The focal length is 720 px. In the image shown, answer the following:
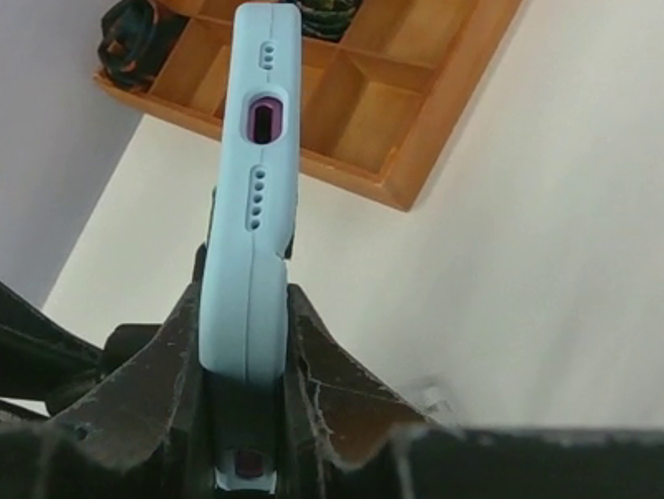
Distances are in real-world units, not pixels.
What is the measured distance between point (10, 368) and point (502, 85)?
41.1 centimetres

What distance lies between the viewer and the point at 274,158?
0.11 m

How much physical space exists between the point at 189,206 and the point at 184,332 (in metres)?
0.51

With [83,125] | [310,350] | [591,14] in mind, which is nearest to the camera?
[310,350]

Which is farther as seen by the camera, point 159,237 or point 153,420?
point 159,237

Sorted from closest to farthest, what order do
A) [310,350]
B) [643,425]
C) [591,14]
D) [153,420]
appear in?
[153,420]
[310,350]
[643,425]
[591,14]

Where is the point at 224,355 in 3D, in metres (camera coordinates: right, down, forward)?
(-0.015, 0.015, 0.101)

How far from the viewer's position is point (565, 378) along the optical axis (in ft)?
1.39

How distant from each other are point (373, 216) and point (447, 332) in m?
0.10

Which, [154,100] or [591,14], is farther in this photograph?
[154,100]

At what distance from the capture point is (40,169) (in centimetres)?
66.4

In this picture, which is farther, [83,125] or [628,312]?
[83,125]

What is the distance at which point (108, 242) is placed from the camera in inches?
25.10

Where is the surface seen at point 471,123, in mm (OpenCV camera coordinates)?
(95, -88, 508)

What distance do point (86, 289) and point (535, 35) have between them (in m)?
0.42

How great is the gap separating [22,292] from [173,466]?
0.69 meters

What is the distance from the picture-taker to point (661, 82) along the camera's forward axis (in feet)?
1.50

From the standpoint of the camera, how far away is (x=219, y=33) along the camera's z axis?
2.052 feet

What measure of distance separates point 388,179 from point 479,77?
111mm

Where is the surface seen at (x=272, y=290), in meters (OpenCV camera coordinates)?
(-0.009, 0.006, 0.105)

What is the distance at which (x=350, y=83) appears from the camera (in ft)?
1.79

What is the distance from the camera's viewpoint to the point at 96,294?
620mm

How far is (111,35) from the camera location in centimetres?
62.5
